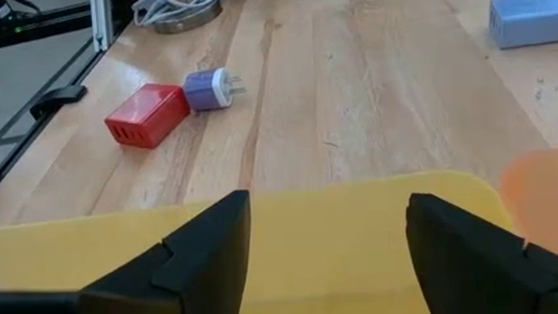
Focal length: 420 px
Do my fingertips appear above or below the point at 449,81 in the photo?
Below
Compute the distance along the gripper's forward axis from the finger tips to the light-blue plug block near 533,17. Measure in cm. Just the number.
24.0
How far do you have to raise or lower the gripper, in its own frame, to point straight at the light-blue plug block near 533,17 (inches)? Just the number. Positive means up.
1.1
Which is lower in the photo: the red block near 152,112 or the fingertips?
The fingertips
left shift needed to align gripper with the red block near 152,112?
Yes
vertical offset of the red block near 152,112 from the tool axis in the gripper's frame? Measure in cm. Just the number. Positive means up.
-4.6
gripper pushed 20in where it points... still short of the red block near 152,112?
No
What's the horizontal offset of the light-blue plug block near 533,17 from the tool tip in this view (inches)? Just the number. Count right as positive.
7.1
